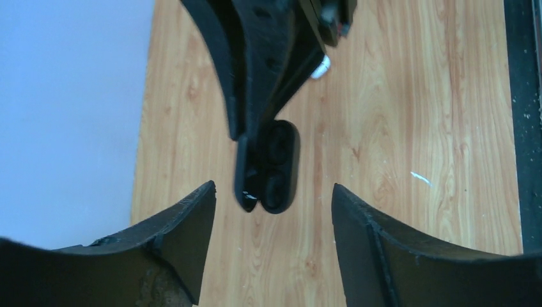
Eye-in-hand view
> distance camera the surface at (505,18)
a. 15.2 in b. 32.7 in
a
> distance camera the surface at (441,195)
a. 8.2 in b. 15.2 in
b
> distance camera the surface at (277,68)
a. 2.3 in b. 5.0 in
b
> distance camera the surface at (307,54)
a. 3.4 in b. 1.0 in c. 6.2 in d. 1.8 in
c
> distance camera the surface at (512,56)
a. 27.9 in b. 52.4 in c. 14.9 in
c
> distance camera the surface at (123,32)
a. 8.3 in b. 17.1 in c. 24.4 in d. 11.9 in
c
